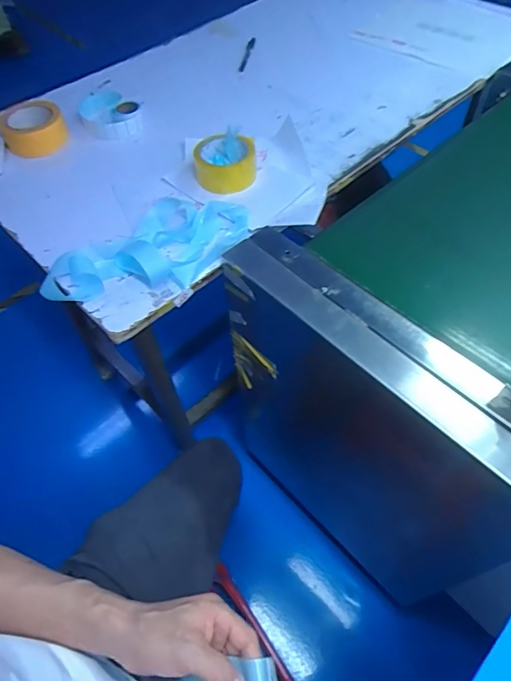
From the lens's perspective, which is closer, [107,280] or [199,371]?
[107,280]

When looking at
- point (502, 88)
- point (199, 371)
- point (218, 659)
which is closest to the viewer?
point (218, 659)

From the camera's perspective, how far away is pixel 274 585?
1.25 metres

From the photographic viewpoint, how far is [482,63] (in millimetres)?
1004

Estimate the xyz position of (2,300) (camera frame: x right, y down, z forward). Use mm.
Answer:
(-929, -149, 1711)

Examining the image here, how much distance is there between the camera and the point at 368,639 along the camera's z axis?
1141mm

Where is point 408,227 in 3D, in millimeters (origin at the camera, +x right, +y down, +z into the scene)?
(256, -189, 778)

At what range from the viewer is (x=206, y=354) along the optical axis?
160.6 centimetres

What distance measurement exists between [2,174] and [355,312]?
0.68 metres

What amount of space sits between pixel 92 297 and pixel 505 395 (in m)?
0.53

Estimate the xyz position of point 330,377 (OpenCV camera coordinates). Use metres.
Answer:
(0.176, 0.086, 1.091)

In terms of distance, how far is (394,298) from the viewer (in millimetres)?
802

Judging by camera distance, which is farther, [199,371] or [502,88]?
[199,371]

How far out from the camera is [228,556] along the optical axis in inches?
50.34

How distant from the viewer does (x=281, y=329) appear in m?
1.02

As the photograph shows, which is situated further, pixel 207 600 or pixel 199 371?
pixel 199 371

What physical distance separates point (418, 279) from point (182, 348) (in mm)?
982

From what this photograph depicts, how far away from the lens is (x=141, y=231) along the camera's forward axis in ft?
2.29

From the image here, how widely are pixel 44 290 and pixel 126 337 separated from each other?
0.12 meters

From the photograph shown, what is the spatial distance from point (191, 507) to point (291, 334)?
0.47 meters

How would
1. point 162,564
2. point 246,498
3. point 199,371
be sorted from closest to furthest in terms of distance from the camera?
point 162,564, point 246,498, point 199,371

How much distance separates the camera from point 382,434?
1.13 m

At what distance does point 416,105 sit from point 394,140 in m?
0.13
